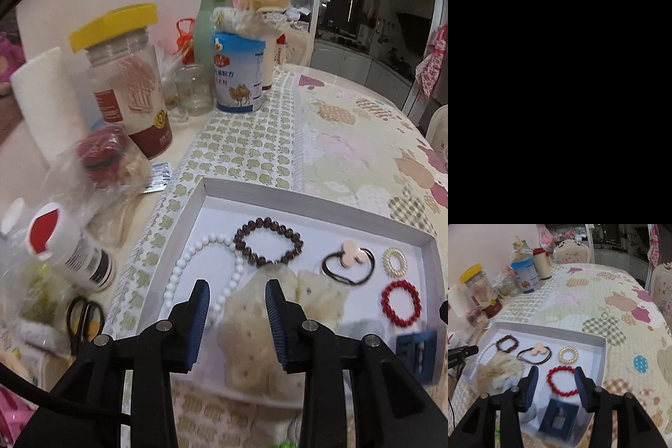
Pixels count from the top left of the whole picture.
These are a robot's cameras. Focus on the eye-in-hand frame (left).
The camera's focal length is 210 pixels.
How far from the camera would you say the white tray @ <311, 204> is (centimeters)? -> From the viewpoint of this photo, the white tray @ <311, 204> is 23.4 cm away.
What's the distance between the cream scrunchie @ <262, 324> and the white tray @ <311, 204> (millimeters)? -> The real-world distance between the cream scrunchie @ <262, 324> and the white tray @ <311, 204> is approximately 150 mm.
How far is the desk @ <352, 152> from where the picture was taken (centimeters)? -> The z-distance from the camera to the desk @ <352, 152> is 32.4 cm.
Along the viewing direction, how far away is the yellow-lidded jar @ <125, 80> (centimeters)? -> Relative to the camera, the yellow-lidded jar @ <125, 80> sits at a depth of 21.1 cm.
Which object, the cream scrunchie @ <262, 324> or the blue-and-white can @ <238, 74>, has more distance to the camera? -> Between the cream scrunchie @ <262, 324> and the blue-and-white can @ <238, 74>, the greater distance from the camera belongs to the blue-and-white can.
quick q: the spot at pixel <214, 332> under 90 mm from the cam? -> No.
